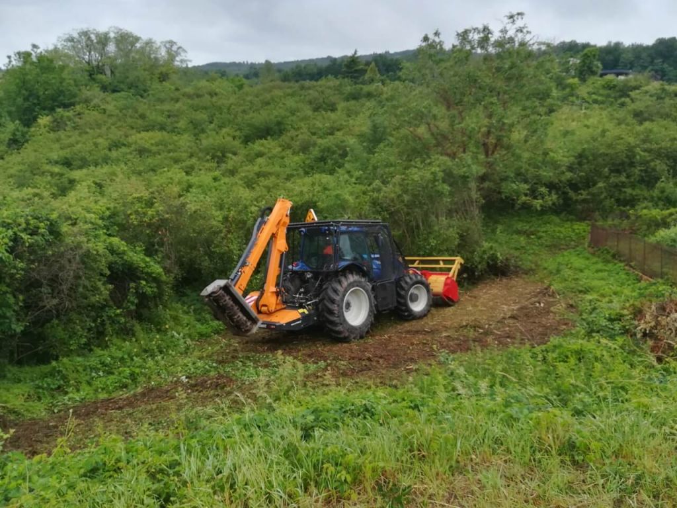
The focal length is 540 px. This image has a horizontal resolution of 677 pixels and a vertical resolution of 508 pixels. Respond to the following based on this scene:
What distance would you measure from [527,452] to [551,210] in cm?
1790

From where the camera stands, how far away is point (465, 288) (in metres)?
13.4

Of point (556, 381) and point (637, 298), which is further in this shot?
point (637, 298)

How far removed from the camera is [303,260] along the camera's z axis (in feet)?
30.3

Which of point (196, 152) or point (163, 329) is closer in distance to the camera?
point (163, 329)

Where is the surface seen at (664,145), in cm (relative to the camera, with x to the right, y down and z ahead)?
(1171, -390, 1938)

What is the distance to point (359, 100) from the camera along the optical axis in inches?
1537

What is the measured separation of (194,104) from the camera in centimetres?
3778

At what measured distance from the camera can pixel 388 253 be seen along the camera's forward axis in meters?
9.87

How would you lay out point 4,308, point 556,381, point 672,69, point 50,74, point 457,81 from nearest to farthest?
point 556,381 → point 4,308 → point 457,81 → point 50,74 → point 672,69

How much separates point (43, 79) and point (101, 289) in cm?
3922

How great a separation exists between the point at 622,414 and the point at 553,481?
106cm

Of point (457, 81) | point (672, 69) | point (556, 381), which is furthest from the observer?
point (672, 69)

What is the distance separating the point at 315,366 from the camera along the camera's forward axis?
7137 mm

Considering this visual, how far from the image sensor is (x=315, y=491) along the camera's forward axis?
318 cm

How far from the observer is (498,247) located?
15.1 meters

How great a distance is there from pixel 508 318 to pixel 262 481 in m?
7.33

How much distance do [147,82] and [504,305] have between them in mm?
45062

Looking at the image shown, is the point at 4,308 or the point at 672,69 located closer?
the point at 4,308

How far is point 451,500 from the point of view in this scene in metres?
3.20

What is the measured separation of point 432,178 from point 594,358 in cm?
837

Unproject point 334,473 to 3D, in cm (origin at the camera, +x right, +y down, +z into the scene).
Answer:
(-3, 133, 327)

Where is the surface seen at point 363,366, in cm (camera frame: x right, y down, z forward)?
(34, 148, 715)
